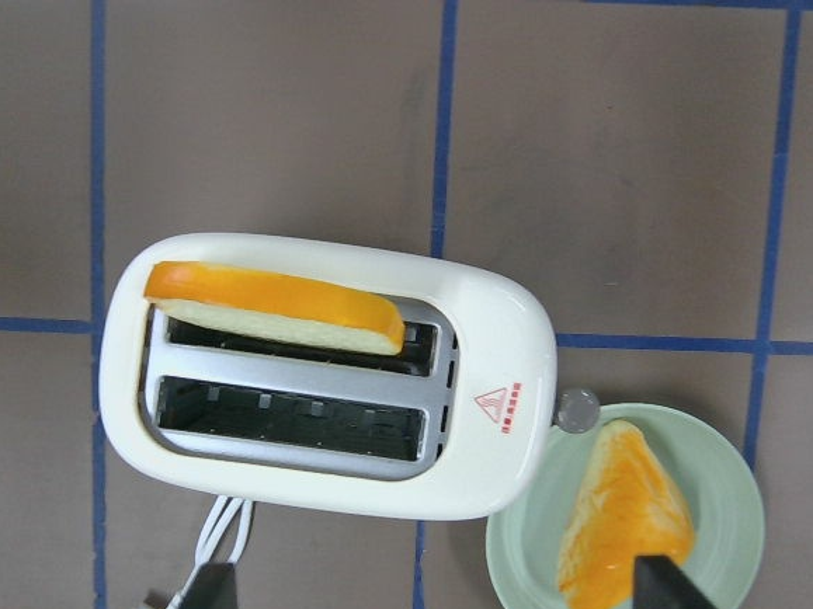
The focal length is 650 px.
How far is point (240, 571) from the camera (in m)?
0.499
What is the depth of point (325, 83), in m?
0.458
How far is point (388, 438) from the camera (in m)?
0.343
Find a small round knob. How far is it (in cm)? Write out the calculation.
Position in the image: (576, 410)
Edges: (577, 389), (577, 432)
Span in pixels = 432 - 389 = 43 px
Physical span: about 2.2 cm
Depth = focal length * physical span / span in pixels = 650 * 2.2 / 43 = 33.3 cm
